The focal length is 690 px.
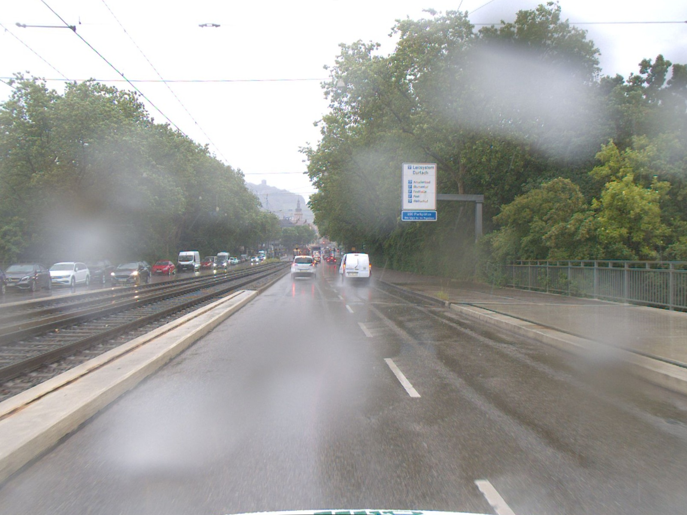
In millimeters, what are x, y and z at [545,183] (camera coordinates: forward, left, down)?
(31288, -9065, -3161)

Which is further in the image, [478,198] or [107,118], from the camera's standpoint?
[107,118]

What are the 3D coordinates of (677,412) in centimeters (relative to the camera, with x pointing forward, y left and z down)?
(713, -340, 150)

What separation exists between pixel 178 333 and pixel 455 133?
93.0 ft

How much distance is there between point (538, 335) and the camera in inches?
537

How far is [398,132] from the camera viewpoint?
46.1 m

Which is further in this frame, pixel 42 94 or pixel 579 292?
pixel 42 94

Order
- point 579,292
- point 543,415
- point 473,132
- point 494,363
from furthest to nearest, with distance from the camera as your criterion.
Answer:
point 473,132, point 579,292, point 494,363, point 543,415

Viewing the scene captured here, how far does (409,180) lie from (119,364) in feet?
102

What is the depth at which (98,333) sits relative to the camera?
1357cm

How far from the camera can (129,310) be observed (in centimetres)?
1877

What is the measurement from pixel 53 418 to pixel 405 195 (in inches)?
1323

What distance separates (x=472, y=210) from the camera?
135 ft

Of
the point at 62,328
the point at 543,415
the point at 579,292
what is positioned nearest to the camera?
the point at 543,415

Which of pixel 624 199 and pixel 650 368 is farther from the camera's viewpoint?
pixel 624 199

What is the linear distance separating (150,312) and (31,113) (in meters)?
45.3

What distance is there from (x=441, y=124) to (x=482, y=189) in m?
6.39

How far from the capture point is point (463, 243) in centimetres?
4246

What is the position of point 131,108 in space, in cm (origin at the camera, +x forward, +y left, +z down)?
(6805, 2092, -1402)

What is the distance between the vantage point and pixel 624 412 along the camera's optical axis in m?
7.23

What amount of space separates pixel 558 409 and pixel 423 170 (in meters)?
32.1

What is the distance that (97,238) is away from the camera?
71.1 m

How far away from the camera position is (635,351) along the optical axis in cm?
1022
